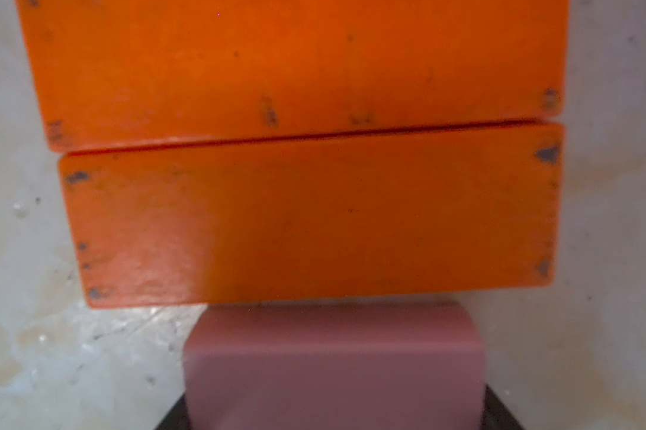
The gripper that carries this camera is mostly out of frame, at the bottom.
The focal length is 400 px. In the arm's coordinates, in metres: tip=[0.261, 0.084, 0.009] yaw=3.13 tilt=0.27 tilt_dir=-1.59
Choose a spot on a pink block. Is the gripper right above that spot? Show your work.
Pink block: at (317, 388)
Going straight down, the gripper lands at: (322, 417)
Error right in the image: about -0.001 m
Error up in the image: about 0.017 m
Image right, in the arm's axes = (cos(yaw), sin(yaw)) = (cos(3.13), sin(3.13)) = (-1.000, 0.012)
Image up, in the arm's axes = (-sin(yaw), cos(yaw)) = (-0.012, -1.000)
Move = error right * image right + error up * image up = -0.001 * (-1.000, 0.012) + 0.017 * (-0.012, -1.000) = (0.001, -0.017) m
Target = tip + move = (0.261, 0.084) + (0.001, -0.017) = (0.262, 0.067) m
Distance to move = sqrt(0.001^2 + (-0.017)^2) = 0.017 m
Lined up (within 0.02 m)? 0.017 < 0.02, so yes
